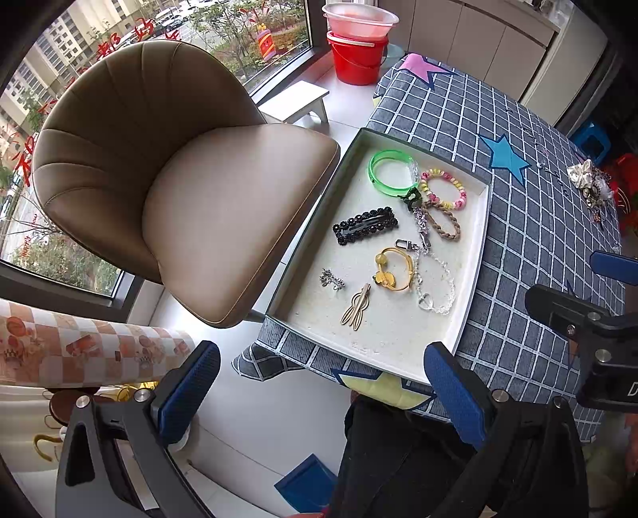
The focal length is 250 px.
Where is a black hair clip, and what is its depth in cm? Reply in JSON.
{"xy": [366, 223], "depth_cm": 29.9}
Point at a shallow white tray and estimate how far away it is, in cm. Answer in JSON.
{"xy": [395, 331], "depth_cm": 27.3}
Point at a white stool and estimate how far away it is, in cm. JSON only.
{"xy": [302, 98], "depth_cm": 86.2}
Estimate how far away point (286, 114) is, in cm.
84.0
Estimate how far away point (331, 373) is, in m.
0.265
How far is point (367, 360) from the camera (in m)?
0.266
